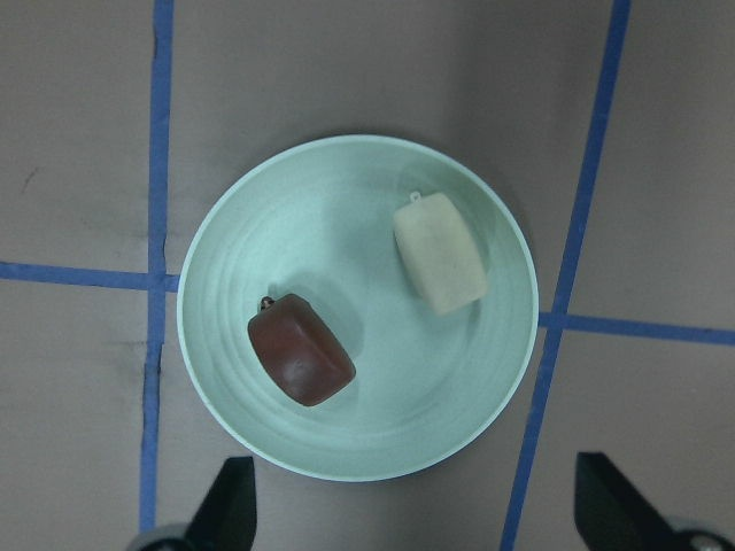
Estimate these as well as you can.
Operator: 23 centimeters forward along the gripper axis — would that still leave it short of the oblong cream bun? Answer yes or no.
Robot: No.
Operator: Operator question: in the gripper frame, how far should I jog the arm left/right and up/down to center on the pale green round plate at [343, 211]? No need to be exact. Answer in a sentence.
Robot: The in-plane displacement from the gripper axis to the pale green round plate at [343, 211] amounts to 3 centimeters to the left and 8 centimeters up.
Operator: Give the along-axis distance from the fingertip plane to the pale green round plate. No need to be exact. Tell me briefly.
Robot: Around 15 centimeters to go.
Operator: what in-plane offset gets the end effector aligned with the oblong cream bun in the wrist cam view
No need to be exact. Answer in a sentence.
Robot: Go 2 centimeters to the right and 6 centimeters up.
